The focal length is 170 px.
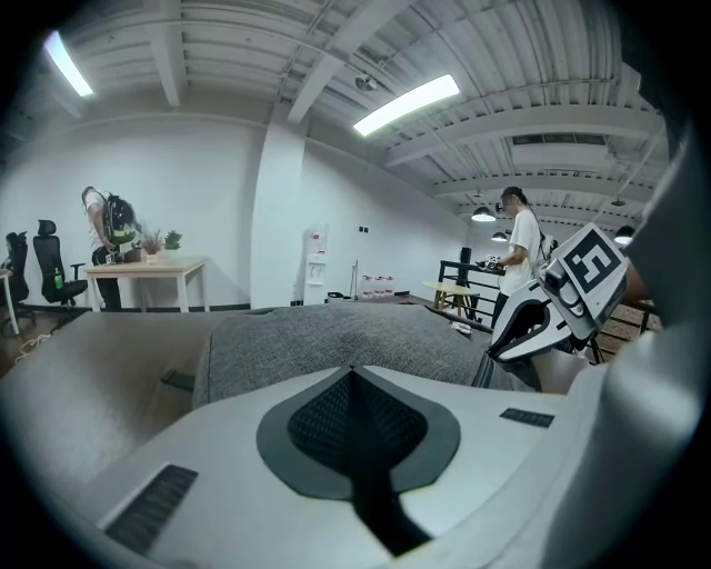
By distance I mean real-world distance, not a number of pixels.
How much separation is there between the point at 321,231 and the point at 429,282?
1.63m

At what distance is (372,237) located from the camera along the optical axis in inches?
129.63

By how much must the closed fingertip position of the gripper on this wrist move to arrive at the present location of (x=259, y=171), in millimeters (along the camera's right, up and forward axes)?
(-1174, 1419, 1629)

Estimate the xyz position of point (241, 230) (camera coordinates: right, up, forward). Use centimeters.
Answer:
(-149.0, 66.5, 197.9)

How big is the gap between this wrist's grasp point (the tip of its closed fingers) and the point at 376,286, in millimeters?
3323

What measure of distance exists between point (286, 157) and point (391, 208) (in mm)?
2344

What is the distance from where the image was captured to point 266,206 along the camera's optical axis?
1.90 meters

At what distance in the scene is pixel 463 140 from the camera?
1754 millimetres

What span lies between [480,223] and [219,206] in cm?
814.6

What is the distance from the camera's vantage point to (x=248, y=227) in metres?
2.02

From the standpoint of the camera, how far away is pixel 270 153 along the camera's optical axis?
5.730 ft

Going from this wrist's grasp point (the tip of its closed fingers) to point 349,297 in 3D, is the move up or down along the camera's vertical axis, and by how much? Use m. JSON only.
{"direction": "down", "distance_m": 0.260}

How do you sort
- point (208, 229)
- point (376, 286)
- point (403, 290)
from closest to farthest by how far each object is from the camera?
point (208, 229), point (376, 286), point (403, 290)

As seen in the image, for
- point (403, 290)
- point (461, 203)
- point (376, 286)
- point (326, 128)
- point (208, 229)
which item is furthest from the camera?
point (461, 203)

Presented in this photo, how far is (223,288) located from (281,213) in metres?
1.30

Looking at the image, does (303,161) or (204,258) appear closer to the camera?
(204,258)

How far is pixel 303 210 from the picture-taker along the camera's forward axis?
7.976 feet

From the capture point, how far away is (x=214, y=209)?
1.71 meters

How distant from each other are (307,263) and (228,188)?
150.1cm

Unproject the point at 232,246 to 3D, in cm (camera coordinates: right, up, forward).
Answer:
(-160.2, 45.2, 195.4)

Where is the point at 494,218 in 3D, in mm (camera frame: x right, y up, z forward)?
(3111, 1338, 2868)

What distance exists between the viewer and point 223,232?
184.7cm

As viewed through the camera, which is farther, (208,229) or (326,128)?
(326,128)

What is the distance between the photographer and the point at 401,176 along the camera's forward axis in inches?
131.87

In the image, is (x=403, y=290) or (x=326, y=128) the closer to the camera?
(x=326, y=128)

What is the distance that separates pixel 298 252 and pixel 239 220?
97.0 cm

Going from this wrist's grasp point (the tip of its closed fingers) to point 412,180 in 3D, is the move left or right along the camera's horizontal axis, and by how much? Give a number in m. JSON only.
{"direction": "right", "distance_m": 1.467}
